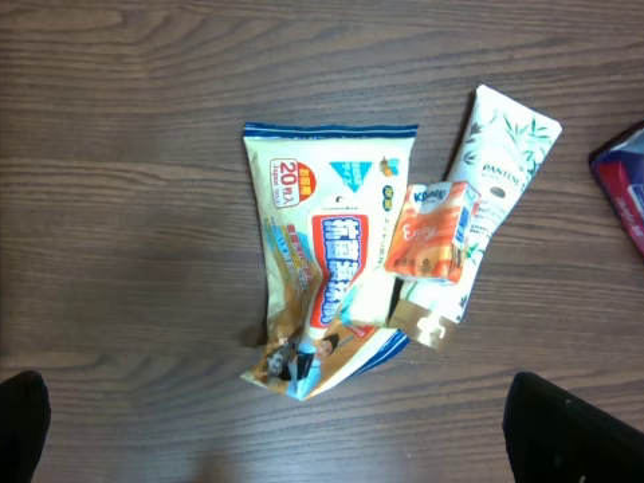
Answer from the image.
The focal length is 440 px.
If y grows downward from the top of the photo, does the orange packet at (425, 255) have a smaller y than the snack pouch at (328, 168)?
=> no
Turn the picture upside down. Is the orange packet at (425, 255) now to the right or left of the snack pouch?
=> left
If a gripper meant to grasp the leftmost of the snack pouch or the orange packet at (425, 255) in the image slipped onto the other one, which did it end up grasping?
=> the orange packet
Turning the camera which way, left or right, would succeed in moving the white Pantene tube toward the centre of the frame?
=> right
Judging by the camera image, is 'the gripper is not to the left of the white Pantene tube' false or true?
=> false
